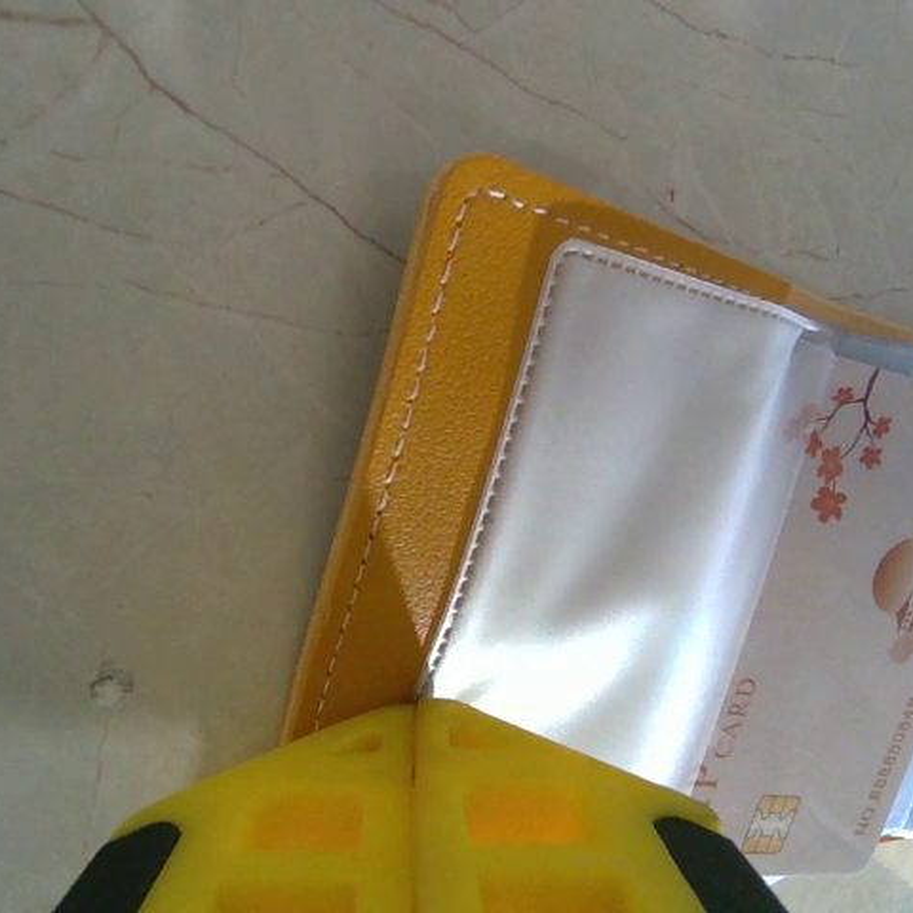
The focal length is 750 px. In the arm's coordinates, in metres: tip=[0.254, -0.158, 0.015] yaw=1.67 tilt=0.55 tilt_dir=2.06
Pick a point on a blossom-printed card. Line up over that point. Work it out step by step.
Blossom-printed card: pixel (902, 512)
Going straight down, the gripper lands at: (399, 729)
Offset right in the image ≈ 0.081 m
Offset up in the image ≈ 0.020 m
Image right, in the arm's axes = (cos(yaw), sin(yaw)) = (cos(1.67), sin(1.67)) = (-0.099, 0.995)
Image up, in the arm's axes = (-sin(yaw), cos(yaw)) = (-0.995, -0.099)
Move = offset right × image right + offset up × image up = 0.081 × (-0.099, 0.995) + 0.020 × (-0.995, -0.099) = (-0.028, 0.079) m
Target = tip + move = (0.254, -0.158) + (-0.028, 0.079) = (0.226, -0.079) m
Distance to move = √((-0.028)² + 0.079²) = 0.084 m
Already lined up (within 0.02 m)? 0.084 ≥ 0.02, so no
